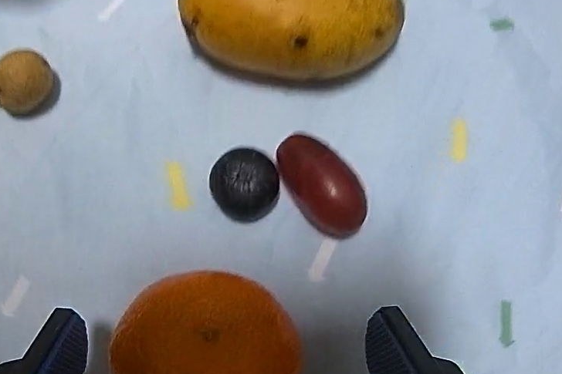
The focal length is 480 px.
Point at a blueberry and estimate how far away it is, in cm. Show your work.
Pixel: (244, 185)
Edge pixels: (222, 155), (268, 213)
Size in pixels = √((268 − 222)² + (213 − 155)²) = 74 px
Real size ≈ 2.2 cm
Distance from the camera = focal length × real size ÷ size in pixels = 480 × 2.2 ÷ 74 = 14.3 cm
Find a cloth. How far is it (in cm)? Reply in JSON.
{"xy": [489, 197], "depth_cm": 14.3}
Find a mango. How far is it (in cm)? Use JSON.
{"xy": [290, 9], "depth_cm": 13.2}
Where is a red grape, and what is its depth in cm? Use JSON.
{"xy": [321, 183], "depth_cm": 13.3}
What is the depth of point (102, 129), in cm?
15.6
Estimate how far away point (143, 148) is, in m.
0.15
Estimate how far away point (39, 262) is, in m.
0.14
